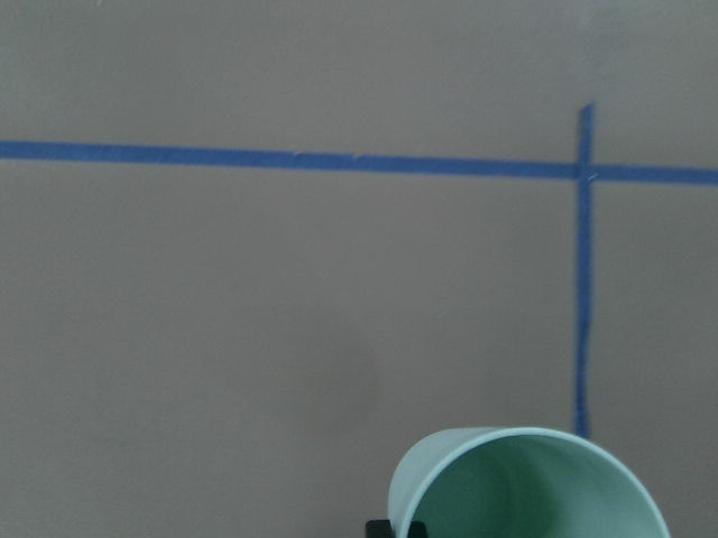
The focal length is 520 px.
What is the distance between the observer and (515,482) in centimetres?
23.8

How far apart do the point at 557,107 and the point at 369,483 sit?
9.05 inches

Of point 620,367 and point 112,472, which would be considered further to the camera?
point 620,367

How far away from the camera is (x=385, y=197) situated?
278 mm

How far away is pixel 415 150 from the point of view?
287mm

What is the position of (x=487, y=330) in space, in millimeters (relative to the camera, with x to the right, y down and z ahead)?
(69, 32, 279)

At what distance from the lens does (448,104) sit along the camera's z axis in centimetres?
28.7

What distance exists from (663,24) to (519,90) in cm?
9.6

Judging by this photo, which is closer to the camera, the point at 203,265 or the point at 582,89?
the point at 203,265

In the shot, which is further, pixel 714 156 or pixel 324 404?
pixel 714 156

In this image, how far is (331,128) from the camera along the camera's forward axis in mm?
283

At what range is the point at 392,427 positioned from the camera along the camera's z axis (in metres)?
0.27

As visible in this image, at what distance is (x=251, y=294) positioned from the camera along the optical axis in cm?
27.1

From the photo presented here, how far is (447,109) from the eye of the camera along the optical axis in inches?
11.29

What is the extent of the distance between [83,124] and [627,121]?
29.7 cm

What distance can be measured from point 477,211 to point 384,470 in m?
0.15

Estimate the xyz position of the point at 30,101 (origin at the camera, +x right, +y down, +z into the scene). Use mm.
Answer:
(-171, -89, 271)

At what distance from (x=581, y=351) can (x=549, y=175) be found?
99mm

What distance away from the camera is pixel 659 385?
0.933 ft

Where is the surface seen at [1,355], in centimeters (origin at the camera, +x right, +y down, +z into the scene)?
(-17.9, 4.2, 26.0)

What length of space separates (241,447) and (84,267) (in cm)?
12.2
